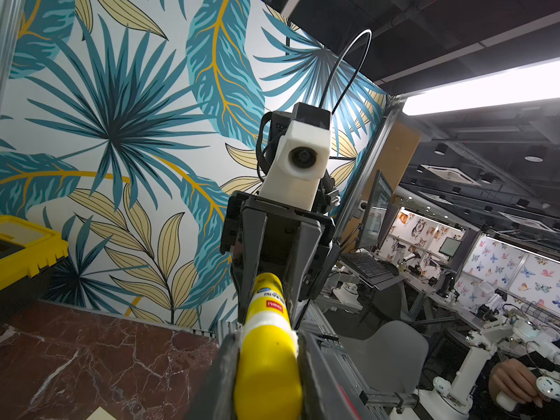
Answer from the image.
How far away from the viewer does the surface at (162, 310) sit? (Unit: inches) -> ~31.1 in.
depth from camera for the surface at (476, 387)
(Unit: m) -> ~0.840 m.
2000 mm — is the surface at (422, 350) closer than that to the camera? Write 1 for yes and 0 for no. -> 1
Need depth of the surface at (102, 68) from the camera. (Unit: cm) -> ~57.7 cm.
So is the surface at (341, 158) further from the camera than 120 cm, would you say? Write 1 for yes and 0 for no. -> 0
